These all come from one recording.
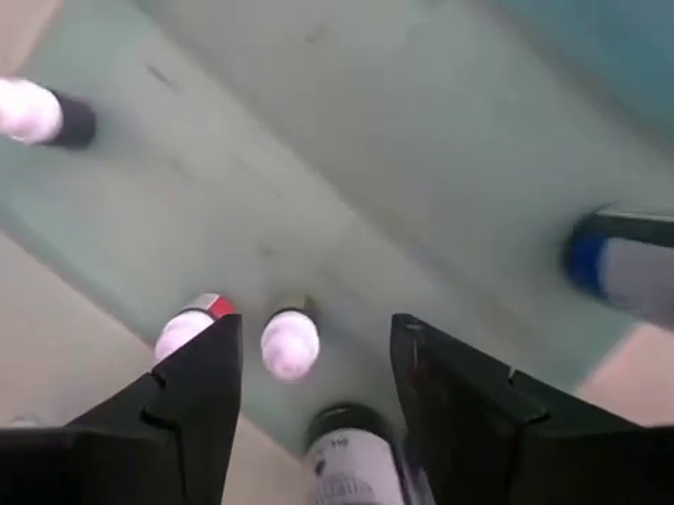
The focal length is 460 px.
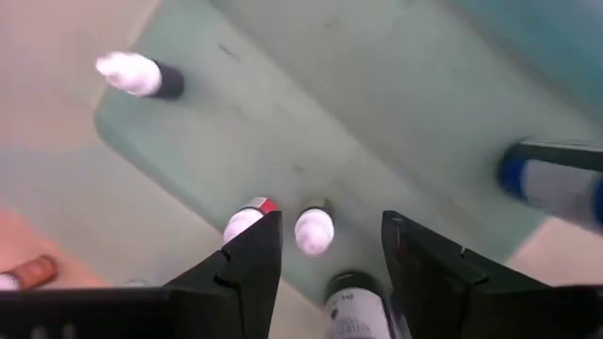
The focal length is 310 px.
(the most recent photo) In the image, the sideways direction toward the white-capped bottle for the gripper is left.
